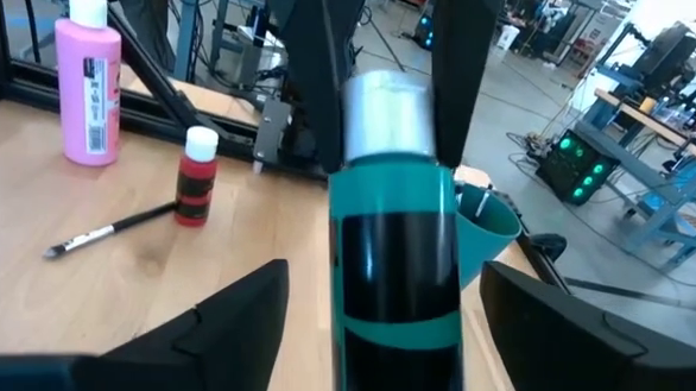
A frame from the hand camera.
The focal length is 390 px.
1. If a horizontal line swept up the image from its bottom edge, which would it touch first, the teal cup at [486, 241] or the white cap at [201, 136]?
The teal cup
2. If the gripper ignored the item closer to the image's bottom edge, which of the lilac bottle at [87, 39] or the teal cup at [486, 241] would it pick?
The lilac bottle
3. Trimming one side off the image so that the lilac bottle at [87, 39] is cut out, which side goes, the left or right?
Left
4. After trading the spots of the white cap at [201, 136] and the teal cup at [486, 241], which way would the teal cup at [486, 241] have moved in the picture, left or right?
Left
5. Would the white cap at [201, 136] have to move rightward in the picture to reach its centre?
Yes
6. Of the lilac bottle at [87, 39] and the teal cup at [486, 241], how many sit further left in the photo than the teal cup at [486, 241]: one or none?
One
